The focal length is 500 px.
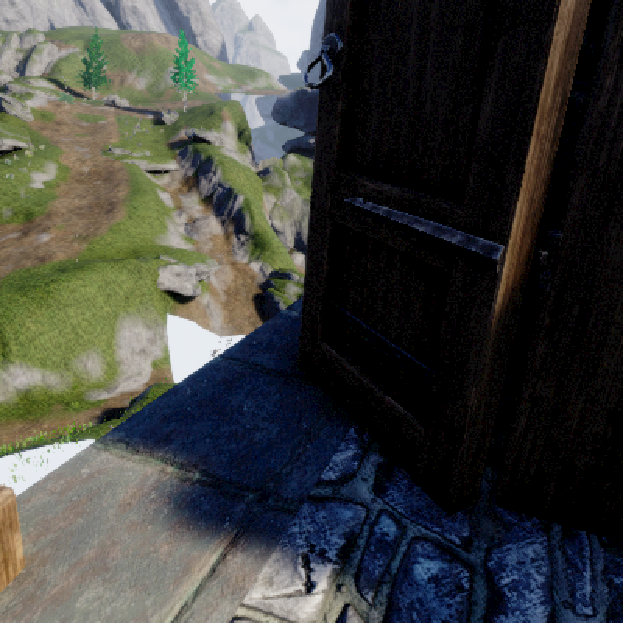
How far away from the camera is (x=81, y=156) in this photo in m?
56.1

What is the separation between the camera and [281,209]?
63.0m

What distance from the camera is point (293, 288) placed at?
149ft

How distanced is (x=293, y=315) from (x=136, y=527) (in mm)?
1238

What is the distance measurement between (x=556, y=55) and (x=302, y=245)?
62065mm

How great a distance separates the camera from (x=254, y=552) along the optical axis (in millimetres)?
1085

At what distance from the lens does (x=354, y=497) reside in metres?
1.25

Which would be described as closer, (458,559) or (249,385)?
(458,559)

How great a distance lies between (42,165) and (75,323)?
24.8m

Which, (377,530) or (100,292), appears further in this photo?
(100,292)

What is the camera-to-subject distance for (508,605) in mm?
990

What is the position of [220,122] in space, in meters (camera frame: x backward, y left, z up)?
(-69.52, 12.11, 26.27)

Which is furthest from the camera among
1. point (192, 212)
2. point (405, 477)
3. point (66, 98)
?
point (66, 98)

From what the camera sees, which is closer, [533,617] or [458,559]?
[533,617]

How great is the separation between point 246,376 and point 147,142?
70.6m

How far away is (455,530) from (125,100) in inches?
3411

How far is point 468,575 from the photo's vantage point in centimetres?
105

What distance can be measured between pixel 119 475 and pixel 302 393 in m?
0.59

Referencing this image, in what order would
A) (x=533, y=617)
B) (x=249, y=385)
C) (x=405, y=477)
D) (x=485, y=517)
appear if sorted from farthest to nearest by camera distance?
1. (x=249, y=385)
2. (x=405, y=477)
3. (x=485, y=517)
4. (x=533, y=617)

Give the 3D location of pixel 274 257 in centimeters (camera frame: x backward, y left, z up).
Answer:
(-4965, 328, 542)

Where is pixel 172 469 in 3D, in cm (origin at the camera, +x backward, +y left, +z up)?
(-131, 33, -39)

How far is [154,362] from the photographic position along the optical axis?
3840cm

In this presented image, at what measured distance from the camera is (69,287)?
118 ft
